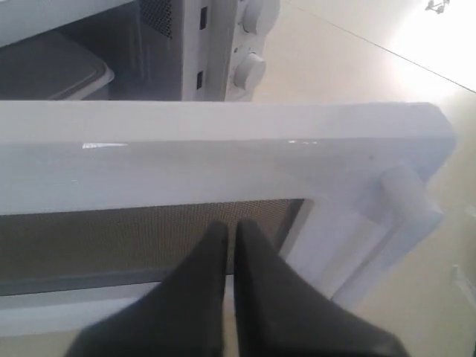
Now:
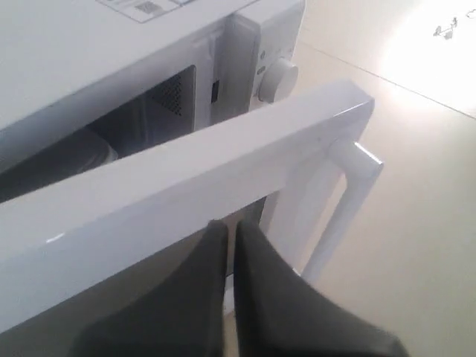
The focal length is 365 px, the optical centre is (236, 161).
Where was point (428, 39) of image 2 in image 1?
[421, 12]
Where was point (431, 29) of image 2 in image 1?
[424, 4]
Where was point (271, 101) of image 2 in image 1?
[255, 32]
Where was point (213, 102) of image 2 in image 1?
[202, 29]
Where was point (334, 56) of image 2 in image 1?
[328, 21]
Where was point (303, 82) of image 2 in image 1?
[295, 43]
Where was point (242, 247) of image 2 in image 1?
on the gripper
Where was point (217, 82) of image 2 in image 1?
[205, 8]
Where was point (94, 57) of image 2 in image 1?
out of view
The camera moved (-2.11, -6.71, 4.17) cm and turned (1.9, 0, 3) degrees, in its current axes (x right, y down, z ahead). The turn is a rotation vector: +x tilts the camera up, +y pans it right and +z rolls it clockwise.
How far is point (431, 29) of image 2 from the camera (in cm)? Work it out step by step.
Match in image 1: (424, 4)
Lens distortion: small
Without the rotation = (424, 4) rotated by (-1.9, 0, -3) degrees = (413, 9)
Disparity in y = 9 - 29 = -20 px
Pixels from centre = 9 - 161 = -152 px
Depth = (focal length × move down - pixels from centre × move ahead) / disparity = (365 × (-6.71) - (-152) × 4.17) / (-20) = (-2449.15 - (-633.84)) / (-20) = -1815.31 / (-20) = 90.8 cm
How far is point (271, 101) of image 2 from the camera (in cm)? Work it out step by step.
Match in image 1: (255, 32)
Lens distortion: small
Without the rotation = (255, 32) rotated by (-1.9, 0, -3) degrees = (248, 45)
Disparity in y = 45 - 101 = -56 px
Pixels from centre = 45 - 161 = -116 px
Depth = (focal length × move down - pixels from centre × move ahead) / disparity = (365 × (-6.71) - (-116) × 4.17) / (-56) = (-2449.15 - (-483.72)) / (-56) = -1965.43 / (-56) = 35.1 cm
